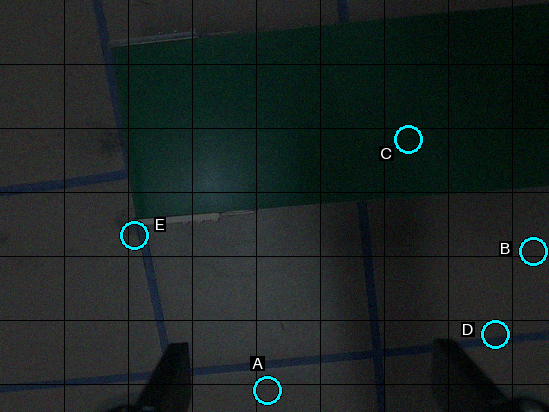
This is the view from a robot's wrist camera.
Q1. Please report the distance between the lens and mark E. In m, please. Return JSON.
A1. {"value_m": 0.441}

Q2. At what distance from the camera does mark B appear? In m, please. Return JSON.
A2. {"value_m": 0.422}

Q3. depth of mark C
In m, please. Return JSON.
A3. {"value_m": 0.344}

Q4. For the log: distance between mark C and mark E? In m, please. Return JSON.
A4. {"value_m": 0.303}

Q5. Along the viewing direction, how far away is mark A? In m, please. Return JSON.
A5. {"value_m": 0.463}

